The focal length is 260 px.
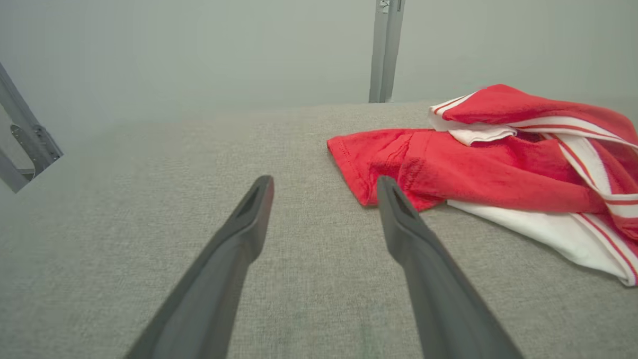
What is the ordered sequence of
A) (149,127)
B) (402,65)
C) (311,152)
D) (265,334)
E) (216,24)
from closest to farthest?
(265,334) → (311,152) → (149,127) → (216,24) → (402,65)

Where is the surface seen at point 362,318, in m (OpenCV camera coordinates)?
(0.027, 0.085, 0.161)

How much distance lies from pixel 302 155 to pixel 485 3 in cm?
62.3

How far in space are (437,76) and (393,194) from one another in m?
0.685

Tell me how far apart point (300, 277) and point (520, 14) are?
792 millimetres

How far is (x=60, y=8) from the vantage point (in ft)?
1.600

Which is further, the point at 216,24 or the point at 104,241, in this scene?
the point at 216,24

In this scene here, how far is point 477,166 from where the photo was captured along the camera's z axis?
0.213 metres

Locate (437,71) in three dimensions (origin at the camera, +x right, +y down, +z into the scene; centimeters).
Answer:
(30.6, -27.8, 65.5)

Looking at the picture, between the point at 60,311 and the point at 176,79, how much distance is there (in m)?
0.570

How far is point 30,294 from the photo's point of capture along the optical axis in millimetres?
170

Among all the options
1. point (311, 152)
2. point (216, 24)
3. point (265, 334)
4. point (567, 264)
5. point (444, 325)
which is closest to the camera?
point (444, 325)

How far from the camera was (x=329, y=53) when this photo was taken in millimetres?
602

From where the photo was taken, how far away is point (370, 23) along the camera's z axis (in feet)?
1.875

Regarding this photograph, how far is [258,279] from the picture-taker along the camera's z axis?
17.6cm

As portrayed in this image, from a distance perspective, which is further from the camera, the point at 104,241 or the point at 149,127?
the point at 149,127

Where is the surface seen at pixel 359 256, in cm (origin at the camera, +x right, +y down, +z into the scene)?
(2.9, 5.6, 18.9)

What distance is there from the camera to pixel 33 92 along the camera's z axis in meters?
0.577

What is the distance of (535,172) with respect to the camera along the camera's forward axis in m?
0.219

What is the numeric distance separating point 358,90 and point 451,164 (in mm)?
493

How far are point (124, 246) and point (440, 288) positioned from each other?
225 millimetres

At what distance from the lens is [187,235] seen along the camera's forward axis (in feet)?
0.672

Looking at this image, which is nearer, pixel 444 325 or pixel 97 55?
pixel 444 325
